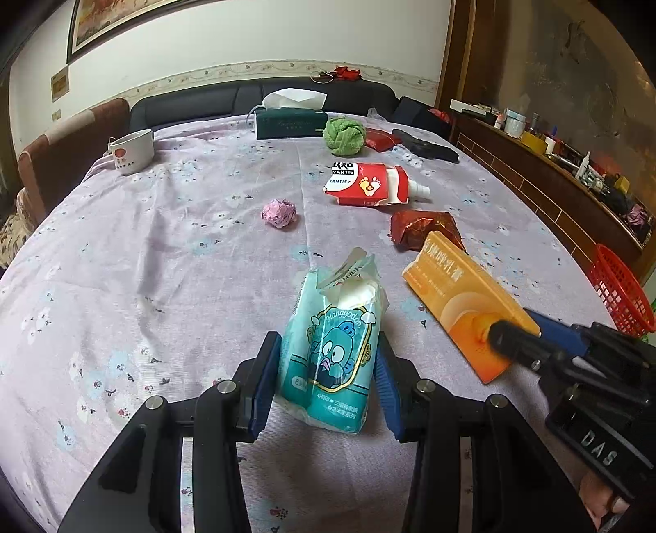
distance from camera to point (x=511, y=156) ... 688 mm
point (x=443, y=356) distance from lens ... 147 mm
depth to point (x=409, y=81) ... 1315 mm
Distance (point (x=242, y=331), point (x=409, y=81)) ... 1907 mm
point (x=410, y=94) distance from viewpoint ... 1379 mm
farther one between point (x=242, y=331) and point (x=404, y=167) ... point (x=404, y=167)
viewer distance to point (x=295, y=255) ... 202 mm
